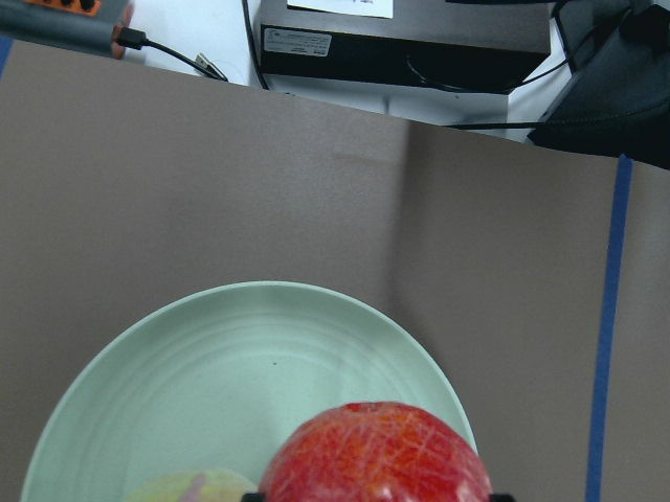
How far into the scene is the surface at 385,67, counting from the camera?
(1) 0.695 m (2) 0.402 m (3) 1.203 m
2
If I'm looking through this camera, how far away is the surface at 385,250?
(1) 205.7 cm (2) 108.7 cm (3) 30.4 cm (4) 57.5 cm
3
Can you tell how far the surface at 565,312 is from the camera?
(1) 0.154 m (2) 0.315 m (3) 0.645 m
2
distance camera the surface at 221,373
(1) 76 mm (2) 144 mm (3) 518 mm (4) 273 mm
4
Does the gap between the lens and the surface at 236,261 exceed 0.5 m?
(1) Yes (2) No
2
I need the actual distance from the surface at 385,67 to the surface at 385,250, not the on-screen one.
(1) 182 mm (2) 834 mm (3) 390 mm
1
